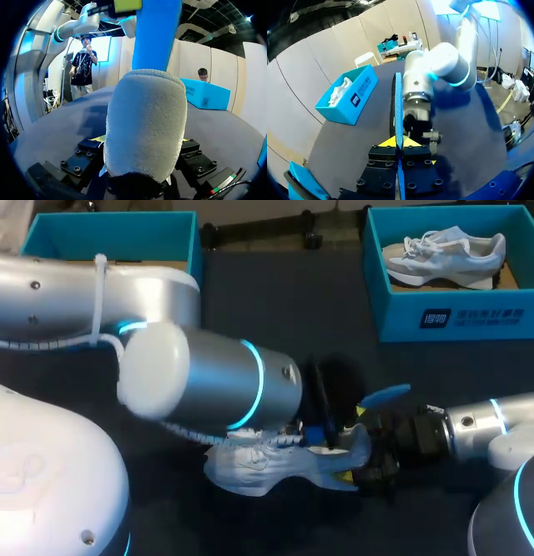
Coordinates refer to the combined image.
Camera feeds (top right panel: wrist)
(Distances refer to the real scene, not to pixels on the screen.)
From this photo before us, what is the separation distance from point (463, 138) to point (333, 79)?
228.4 cm

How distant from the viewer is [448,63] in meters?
0.197

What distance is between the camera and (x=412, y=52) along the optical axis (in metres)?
0.316

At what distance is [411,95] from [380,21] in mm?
2362

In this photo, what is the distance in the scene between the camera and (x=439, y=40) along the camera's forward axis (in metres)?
1.511

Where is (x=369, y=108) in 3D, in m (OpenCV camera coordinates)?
(-0.164, 0.042, 0.476)

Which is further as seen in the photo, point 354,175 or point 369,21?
point 369,21

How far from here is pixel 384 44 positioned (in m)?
1.483

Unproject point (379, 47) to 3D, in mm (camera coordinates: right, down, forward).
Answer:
(-381, -962, 1539)

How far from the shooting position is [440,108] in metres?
0.355

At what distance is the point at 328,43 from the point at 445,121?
244.8cm

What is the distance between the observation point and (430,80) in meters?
0.269

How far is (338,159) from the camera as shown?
292mm

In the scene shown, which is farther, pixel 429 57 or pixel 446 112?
pixel 446 112

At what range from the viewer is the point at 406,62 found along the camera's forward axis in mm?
318

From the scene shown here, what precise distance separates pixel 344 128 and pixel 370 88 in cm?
28.4

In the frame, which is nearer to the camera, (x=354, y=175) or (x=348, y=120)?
(x=354, y=175)
